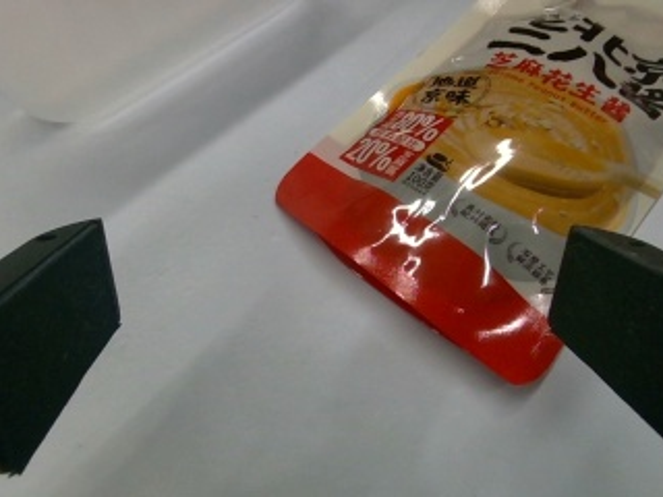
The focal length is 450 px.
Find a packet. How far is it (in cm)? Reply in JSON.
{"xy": [529, 135], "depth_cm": 13.1}
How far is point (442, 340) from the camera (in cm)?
12.3
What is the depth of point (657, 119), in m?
0.136
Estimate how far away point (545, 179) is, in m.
0.126
